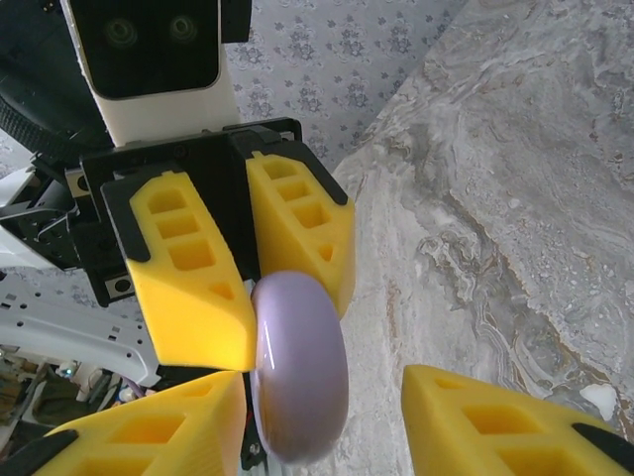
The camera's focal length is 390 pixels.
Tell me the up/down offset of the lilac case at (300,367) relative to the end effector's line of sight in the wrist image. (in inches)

Up: 0.4 in

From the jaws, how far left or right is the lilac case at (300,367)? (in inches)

Left: 0.2 in

